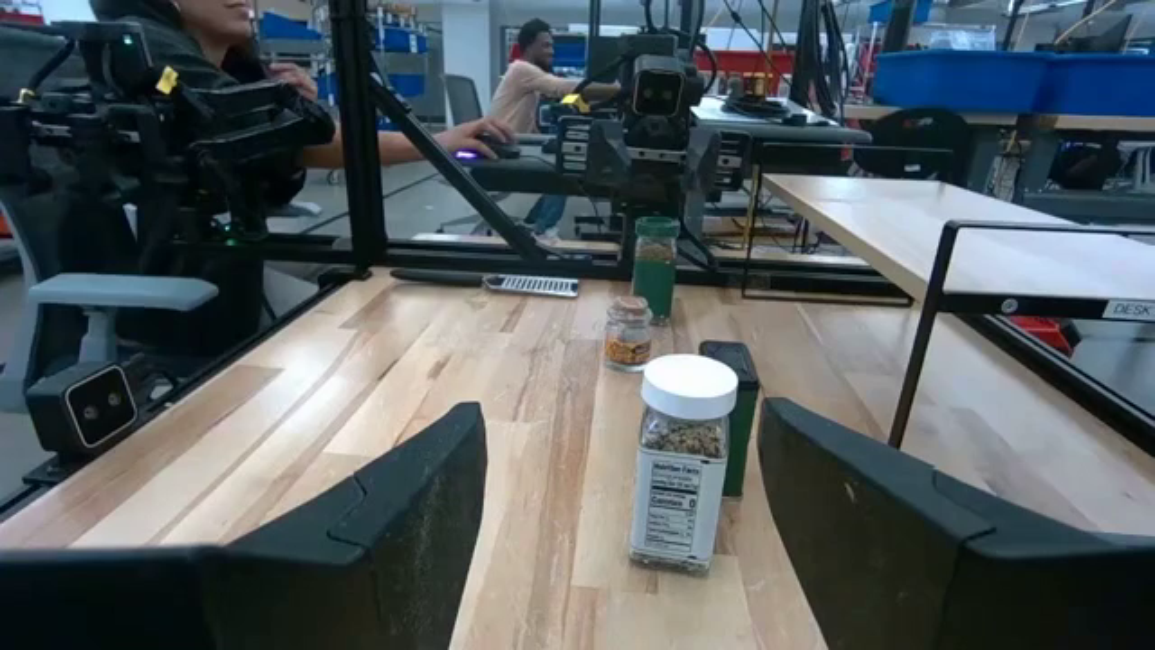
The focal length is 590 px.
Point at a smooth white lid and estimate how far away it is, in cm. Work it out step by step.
Pixel: (688, 381)
Edges: (642, 380), (735, 393)
Apparent size = √((735 - 642)² + (393 - 380)²) = 94 px
Actual size ≈ 4.2 cm
Distance from the camera = focal length × actual size / apparent size = 590 × 4.2 / 94 = 26.4 cm
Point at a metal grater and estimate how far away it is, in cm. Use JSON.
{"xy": [538, 286], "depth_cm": 72.1}
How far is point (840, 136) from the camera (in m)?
1.056
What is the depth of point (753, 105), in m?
1.204
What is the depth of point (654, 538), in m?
0.304
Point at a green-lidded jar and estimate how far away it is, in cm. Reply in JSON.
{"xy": [656, 251], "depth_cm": 58.1}
